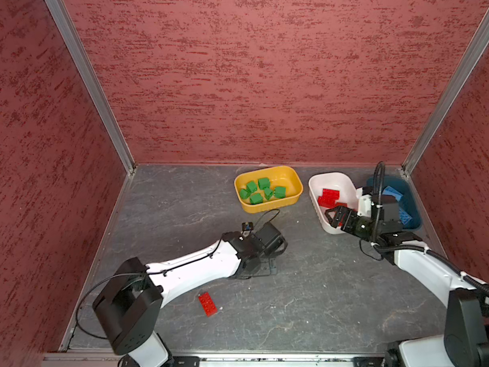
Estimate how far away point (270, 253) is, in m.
0.693
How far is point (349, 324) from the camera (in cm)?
84.2
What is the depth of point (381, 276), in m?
0.935
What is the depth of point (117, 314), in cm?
45.9
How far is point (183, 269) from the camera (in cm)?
50.1
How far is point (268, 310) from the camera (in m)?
0.863
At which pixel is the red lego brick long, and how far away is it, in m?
(209, 307), 0.853 m
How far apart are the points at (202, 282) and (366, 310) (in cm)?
57.1
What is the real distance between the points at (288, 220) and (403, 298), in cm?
44.1
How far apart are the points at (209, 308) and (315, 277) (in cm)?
34.4
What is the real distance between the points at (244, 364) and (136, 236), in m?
0.559
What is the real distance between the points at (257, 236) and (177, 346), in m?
0.412
